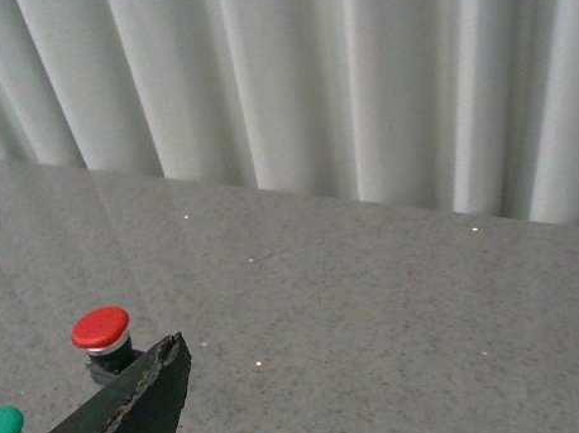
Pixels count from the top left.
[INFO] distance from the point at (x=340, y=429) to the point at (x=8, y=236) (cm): 52.8
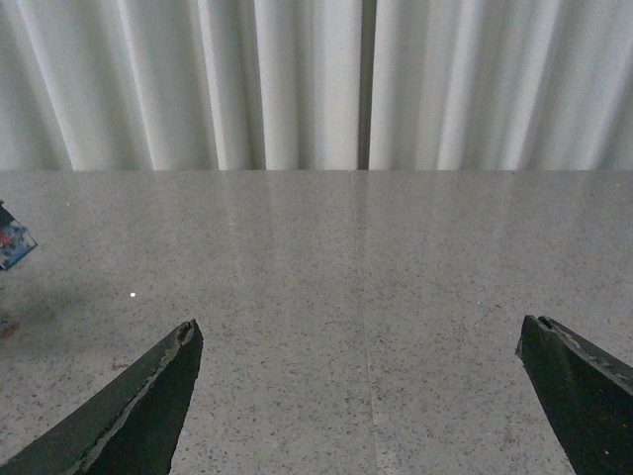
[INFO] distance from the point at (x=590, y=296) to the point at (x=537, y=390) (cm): 34.2
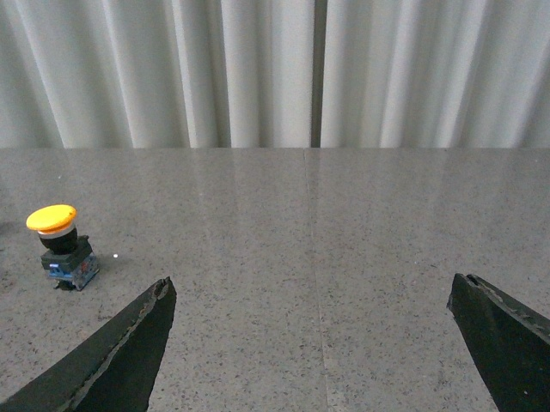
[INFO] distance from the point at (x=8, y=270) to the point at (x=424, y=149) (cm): 65.8
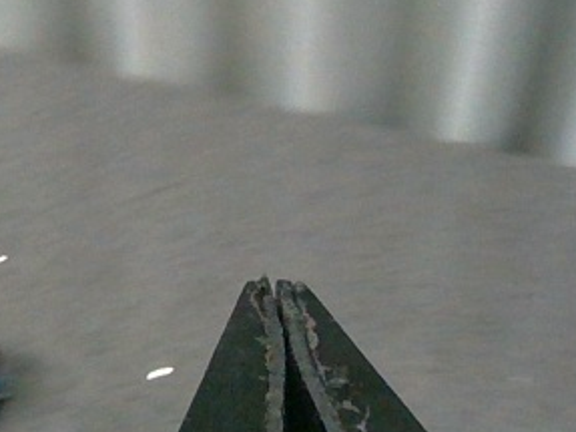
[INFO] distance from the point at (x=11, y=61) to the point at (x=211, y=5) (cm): 18.6
